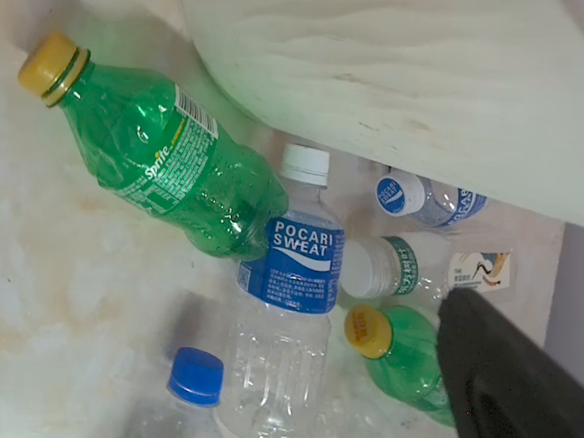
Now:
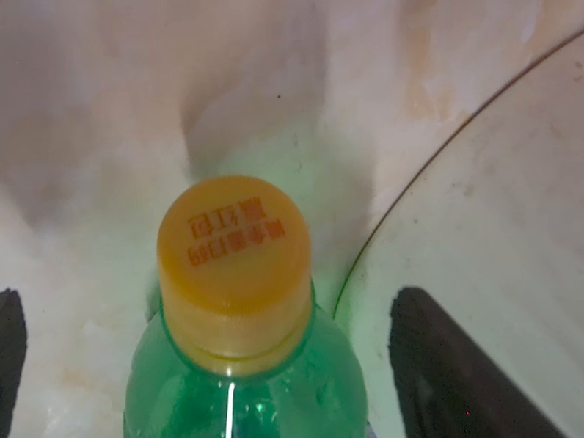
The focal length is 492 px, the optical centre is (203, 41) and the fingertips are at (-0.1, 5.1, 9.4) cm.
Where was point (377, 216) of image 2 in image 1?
[183, 28]
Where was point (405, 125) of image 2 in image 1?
out of view
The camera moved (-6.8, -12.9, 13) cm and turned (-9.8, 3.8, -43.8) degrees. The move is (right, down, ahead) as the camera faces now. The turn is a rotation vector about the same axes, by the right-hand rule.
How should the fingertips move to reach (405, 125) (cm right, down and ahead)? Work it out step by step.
Same point in image 1: out of view, so can't triangulate
Estimated depth ≈ 15.6 cm
Right of the camera ≈ 6.4 cm
Down from the camera ≈ 2.5 cm
Offset = (right, down, depth) − fingertips = (6.4, 2.5, 15.6) − (-0.1, 5.1, 9.4) = (6.5, -2.6, 6.2) cm
Is that point where the fingertips would close? no
